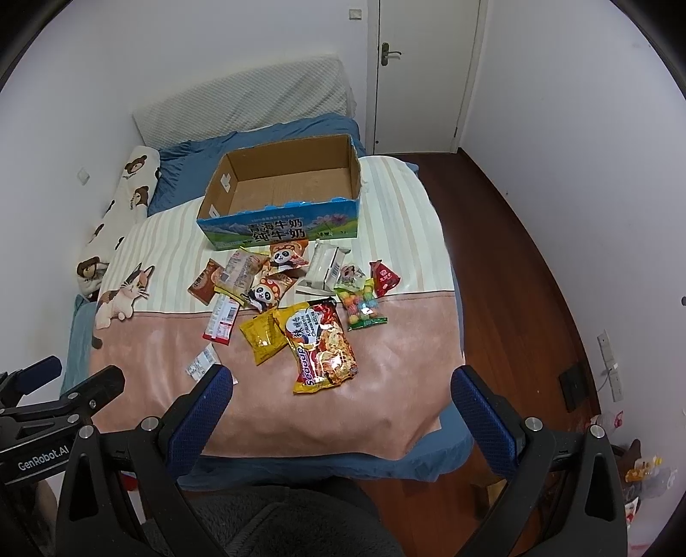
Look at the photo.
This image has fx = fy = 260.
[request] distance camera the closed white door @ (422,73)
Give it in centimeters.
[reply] 140.9 centimeters.
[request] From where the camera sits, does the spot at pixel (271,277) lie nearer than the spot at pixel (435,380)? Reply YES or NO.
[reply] NO.
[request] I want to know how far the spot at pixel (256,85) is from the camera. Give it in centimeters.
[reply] 129.0 centimeters.
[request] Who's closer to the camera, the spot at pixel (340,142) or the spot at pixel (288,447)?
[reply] The spot at pixel (288,447).
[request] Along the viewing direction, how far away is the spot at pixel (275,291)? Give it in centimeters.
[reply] 53.6 centimeters.
